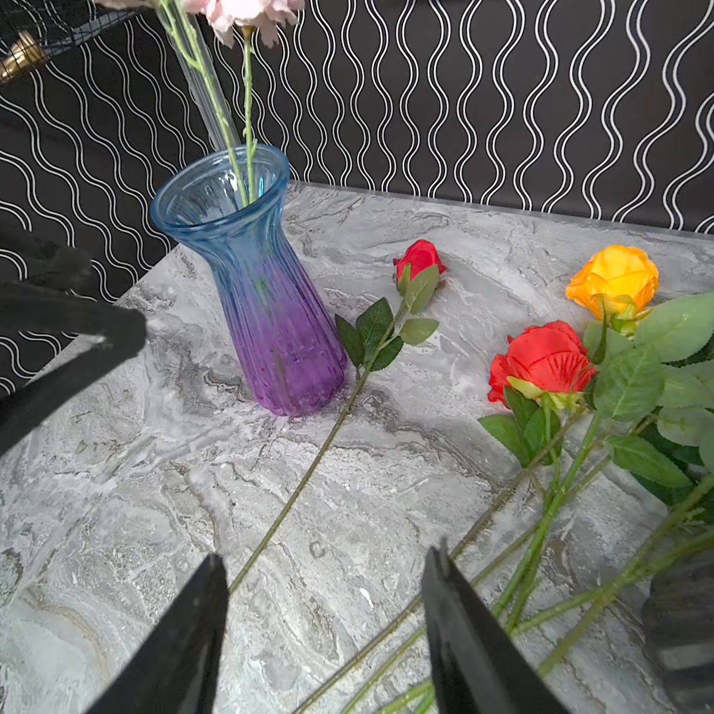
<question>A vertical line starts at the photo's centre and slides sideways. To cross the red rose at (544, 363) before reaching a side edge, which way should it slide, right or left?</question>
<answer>Right.</answer>
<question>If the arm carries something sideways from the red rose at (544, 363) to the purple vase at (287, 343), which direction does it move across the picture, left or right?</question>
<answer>Left.</answer>
